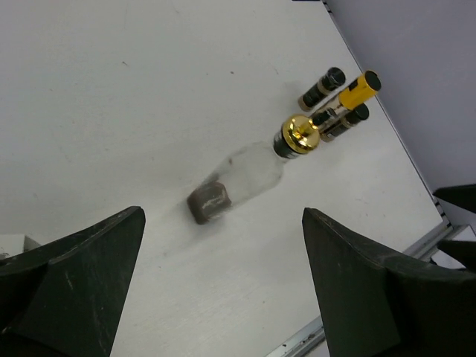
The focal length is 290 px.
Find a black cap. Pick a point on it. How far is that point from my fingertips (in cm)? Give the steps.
Where the fingertips would meet: pixel (221, 214), depth ≈ 14.9 cm
Black cap: pixel (361, 113), depth ≈ 54.5 cm
Forward = object depth - fingertip depth = 54.5 - 14.9 = 39.6 cm
Right of the fingertips ≈ 24.7 cm
Down from the fingertips ≈ -14.4 cm
Distance = √(forward² + right² + down²) = √(39.6² + 24.7² + (-14.4)²) = 48.8 cm
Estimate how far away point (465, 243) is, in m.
0.313
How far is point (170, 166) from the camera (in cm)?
47.6
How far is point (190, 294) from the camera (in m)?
0.427
